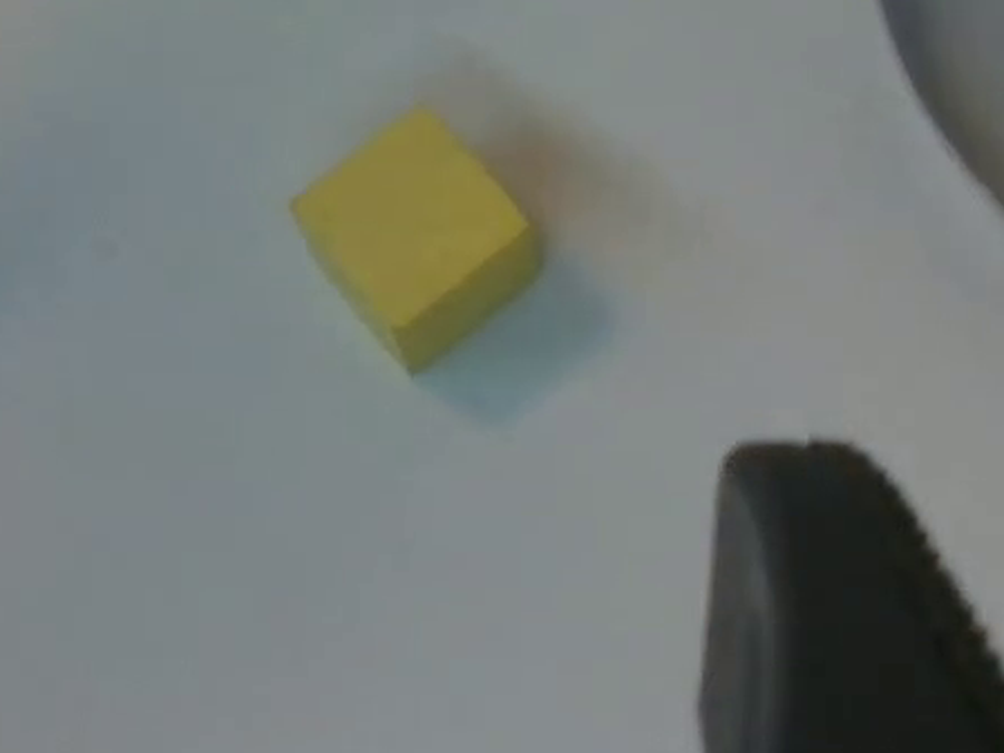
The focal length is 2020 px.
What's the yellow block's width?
Approximately 3.7 cm.

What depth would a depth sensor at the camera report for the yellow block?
Depth: 39.5 cm.

